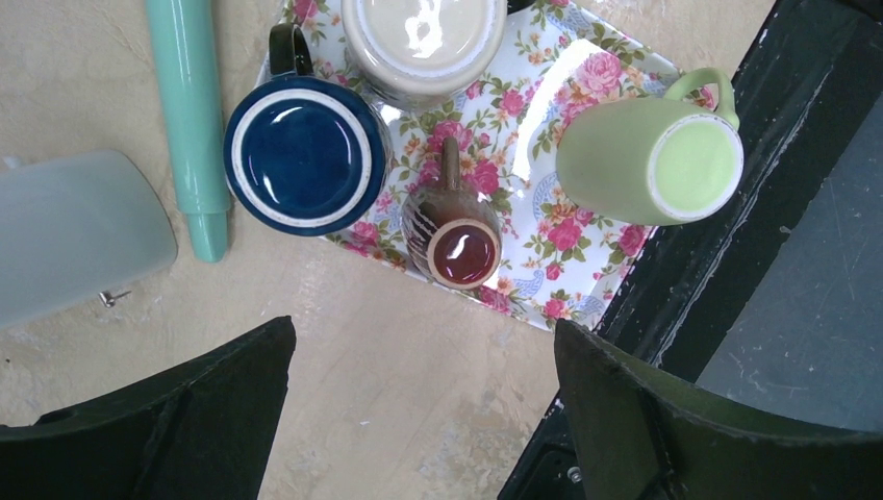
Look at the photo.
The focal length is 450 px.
If a cover slid in from the right edge of the image, would the teal cylinder @ (x=193, y=115) be hidden before or after the cream mug @ (x=422, y=42)? -> after
Would shoving the green mug @ (x=646, y=156) leftward bring it closer to the middle of the picture? -> yes
In a horizontally flipped copy of this image, which side of the dark blue mug @ (x=304, y=154) would the green mug @ (x=646, y=156) be on, right or left? -> left
Do you agree or disagree: the gripper isn't to the left of the dark blue mug @ (x=304, y=154) in the wrist camera image. -> agree
Compared with the cream mug @ (x=422, y=42), does the dark blue mug @ (x=304, y=154) have more room between it and the photo's top edge? -> yes
